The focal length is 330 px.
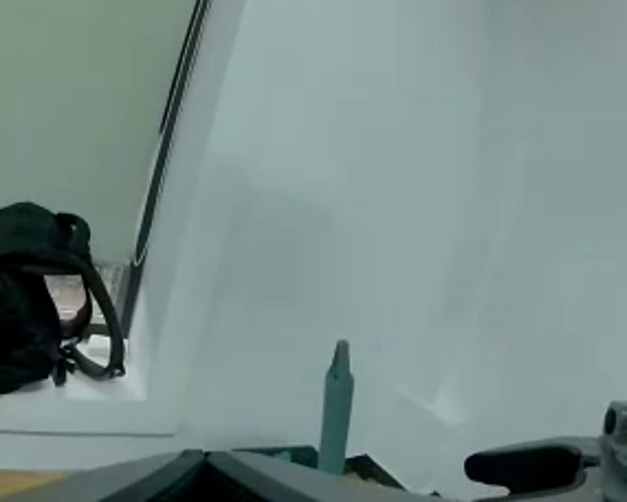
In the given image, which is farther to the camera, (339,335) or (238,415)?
(339,335)

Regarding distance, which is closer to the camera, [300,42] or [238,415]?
[300,42]

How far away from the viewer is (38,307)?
1.431ft

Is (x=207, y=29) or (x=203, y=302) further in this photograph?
(x=207, y=29)

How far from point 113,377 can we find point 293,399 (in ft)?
1.626

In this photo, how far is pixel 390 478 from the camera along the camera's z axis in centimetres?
115.1

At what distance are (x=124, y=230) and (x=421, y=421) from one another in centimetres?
122.3

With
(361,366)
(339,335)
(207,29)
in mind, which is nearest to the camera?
(207,29)

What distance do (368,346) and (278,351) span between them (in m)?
0.351

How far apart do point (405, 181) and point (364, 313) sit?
0.393 m

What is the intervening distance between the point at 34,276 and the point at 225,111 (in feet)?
1.506

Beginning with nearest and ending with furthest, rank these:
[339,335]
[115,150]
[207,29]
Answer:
[115,150]
[207,29]
[339,335]

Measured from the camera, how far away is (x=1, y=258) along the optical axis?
342 mm

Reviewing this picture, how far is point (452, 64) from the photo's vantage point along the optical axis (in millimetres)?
1082

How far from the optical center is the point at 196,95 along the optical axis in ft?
2.227

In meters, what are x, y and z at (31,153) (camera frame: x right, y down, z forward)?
(-0.571, -0.235, 0.530)

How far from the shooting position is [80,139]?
597mm

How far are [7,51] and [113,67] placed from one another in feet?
0.777

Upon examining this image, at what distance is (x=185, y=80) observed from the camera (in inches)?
29.19

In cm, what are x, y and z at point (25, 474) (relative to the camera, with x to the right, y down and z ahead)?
(-31.1, 25.9, 23.0)

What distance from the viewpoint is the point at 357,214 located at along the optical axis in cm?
88.7

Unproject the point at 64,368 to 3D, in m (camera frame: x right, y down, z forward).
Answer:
(-0.492, 0.238, 0.516)

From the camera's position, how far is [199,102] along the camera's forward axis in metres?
0.659
